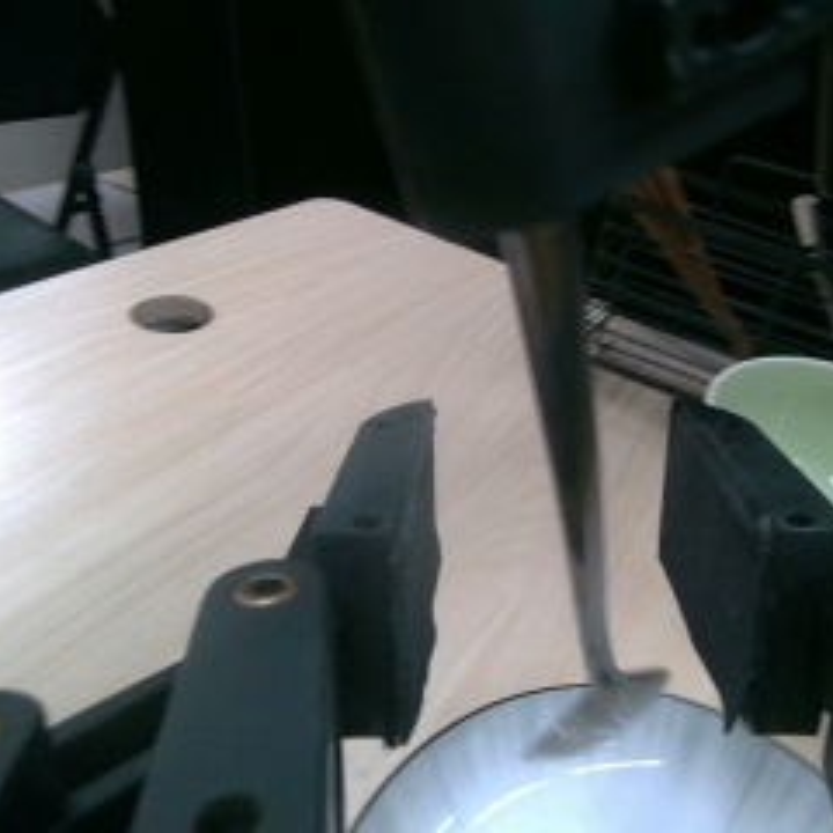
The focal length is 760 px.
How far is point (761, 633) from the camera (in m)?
0.075
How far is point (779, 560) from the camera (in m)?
0.072
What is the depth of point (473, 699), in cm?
28.5
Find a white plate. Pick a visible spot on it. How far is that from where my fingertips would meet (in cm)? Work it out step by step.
Where the fingertips would meet: at (544, 465), depth: about 11.4 cm
White plate: at (682, 775), depth: about 24.5 cm
Forward = object depth - fingertip depth = 24.5 - 11.4 = 13.1 cm
Right of the fingertips: about 5.6 cm
Down from the fingertips: about 11.0 cm
Total distance = sqrt(forward^2 + right^2 + down^2) = sqrt(13.1^2 + 5.6^2 + 11.0^2) = 18.0 cm
